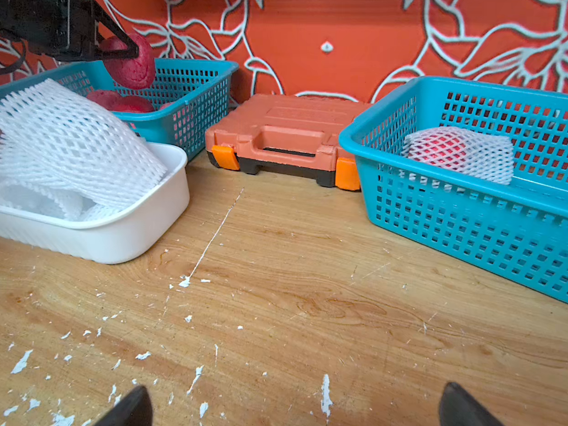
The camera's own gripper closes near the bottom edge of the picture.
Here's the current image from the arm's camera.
> Side of the orange tool case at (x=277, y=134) with respect to the end effector: left or right?
The answer is left.
> Side of the white tray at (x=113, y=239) with respect to the end effector: left or right?
The answer is left.
> How far is the orange tool case in front of your fingers, counting only the gripper's forward direction? (in cm)
40.7 centimetres or so.
